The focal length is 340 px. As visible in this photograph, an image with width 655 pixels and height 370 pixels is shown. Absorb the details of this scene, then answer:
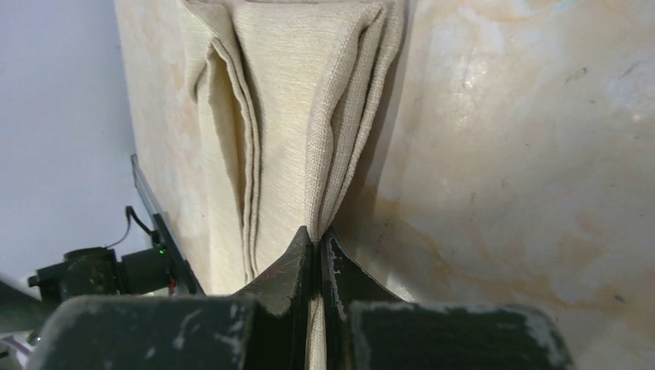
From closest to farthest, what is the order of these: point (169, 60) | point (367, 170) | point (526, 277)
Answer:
point (526, 277) < point (367, 170) < point (169, 60)

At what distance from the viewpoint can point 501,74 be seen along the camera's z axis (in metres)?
0.083

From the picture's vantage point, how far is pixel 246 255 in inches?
9.29

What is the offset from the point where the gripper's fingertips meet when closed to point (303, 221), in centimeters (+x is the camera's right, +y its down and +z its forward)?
(-0.8, -0.3, 2.2)

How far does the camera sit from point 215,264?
0.984ft

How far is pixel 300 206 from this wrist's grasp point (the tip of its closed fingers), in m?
0.025

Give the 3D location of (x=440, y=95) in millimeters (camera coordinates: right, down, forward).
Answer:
(33, -27, 98)

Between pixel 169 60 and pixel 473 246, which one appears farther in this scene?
pixel 169 60

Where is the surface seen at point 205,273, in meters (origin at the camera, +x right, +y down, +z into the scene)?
(-0.138, 0.098, 0.377)

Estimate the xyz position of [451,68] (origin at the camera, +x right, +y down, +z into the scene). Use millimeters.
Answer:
(35, -33, 93)

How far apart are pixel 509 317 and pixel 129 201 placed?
2.745 ft

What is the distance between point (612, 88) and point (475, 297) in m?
0.065

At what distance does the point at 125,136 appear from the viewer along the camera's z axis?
0.666m

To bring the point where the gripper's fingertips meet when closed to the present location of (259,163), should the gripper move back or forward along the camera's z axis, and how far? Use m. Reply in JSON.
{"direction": "forward", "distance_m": 0.051}

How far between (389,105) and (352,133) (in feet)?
0.052

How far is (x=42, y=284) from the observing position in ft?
1.286

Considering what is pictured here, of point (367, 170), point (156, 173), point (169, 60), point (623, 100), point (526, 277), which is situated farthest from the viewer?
point (156, 173)

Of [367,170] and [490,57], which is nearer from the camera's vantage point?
[490,57]

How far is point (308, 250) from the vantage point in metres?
0.112

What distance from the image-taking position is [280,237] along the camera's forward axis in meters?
0.195

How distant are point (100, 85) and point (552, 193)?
0.724 m

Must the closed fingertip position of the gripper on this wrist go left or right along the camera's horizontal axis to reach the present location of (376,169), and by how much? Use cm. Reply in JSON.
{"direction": "right", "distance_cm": 2.2}

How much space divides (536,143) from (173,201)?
450 mm

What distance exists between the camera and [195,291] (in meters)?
0.429

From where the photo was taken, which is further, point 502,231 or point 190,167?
point 190,167

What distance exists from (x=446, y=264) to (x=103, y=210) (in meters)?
0.794

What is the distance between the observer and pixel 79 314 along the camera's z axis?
0.033m
